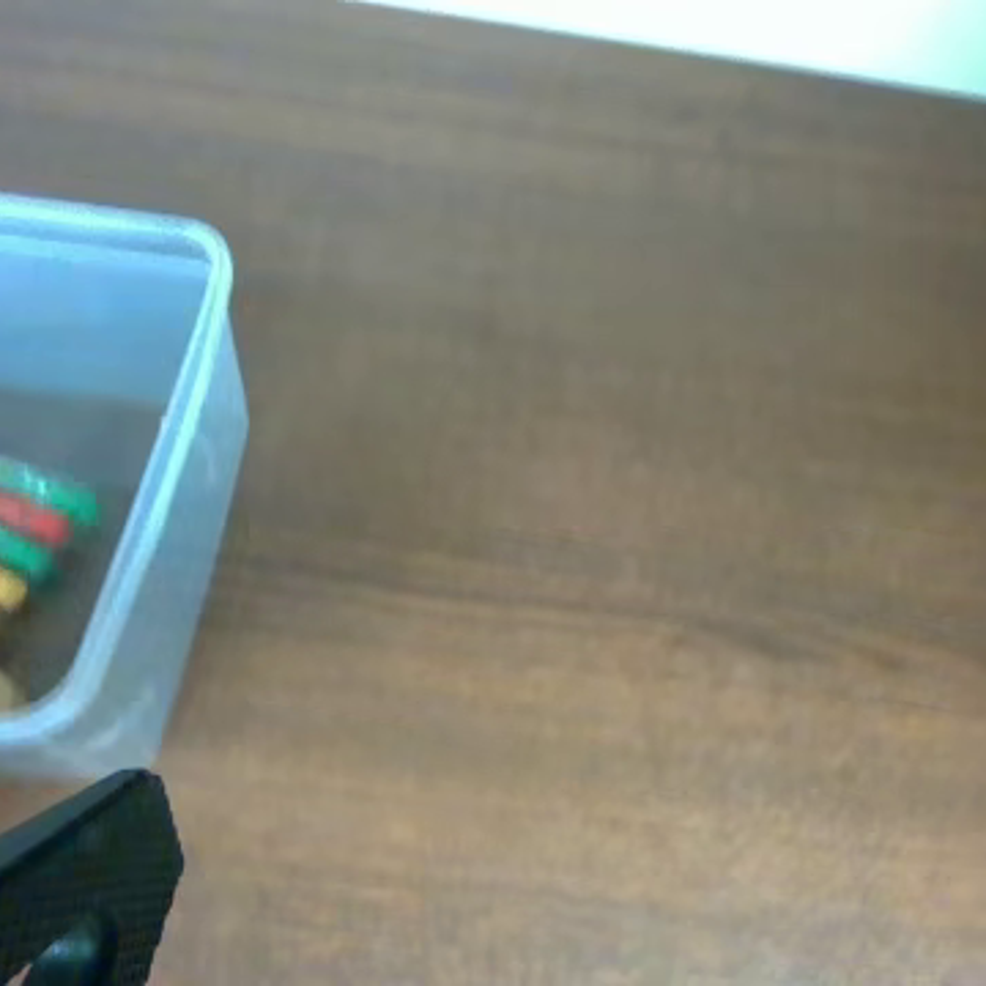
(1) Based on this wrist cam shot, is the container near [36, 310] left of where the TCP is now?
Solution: yes
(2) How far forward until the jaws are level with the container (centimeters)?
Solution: 26.6 centimetres from the fingertips.
